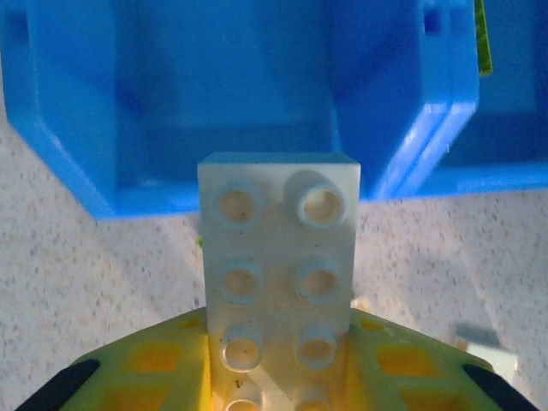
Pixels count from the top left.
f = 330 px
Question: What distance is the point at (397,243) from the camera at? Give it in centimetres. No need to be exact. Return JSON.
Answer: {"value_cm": 24}

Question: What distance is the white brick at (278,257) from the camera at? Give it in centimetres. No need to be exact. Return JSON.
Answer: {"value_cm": 7}

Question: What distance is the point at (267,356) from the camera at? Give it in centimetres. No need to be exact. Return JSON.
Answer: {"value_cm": 7}

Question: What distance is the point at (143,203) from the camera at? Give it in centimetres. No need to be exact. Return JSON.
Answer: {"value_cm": 17}

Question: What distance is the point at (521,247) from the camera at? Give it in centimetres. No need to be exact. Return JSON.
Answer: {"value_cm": 25}

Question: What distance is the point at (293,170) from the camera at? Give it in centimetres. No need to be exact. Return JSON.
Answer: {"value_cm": 6}

